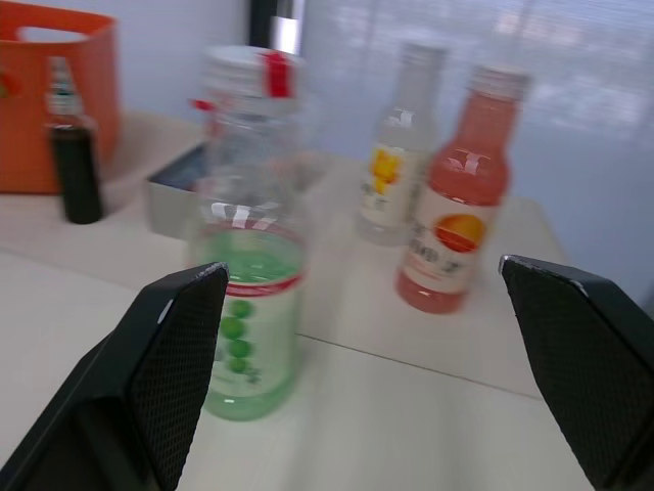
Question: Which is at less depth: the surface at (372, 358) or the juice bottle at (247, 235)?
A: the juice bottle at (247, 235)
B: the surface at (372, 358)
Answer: A

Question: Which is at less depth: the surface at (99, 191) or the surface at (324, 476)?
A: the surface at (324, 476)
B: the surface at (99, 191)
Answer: A

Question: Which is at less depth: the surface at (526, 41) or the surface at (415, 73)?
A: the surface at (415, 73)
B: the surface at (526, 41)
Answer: A

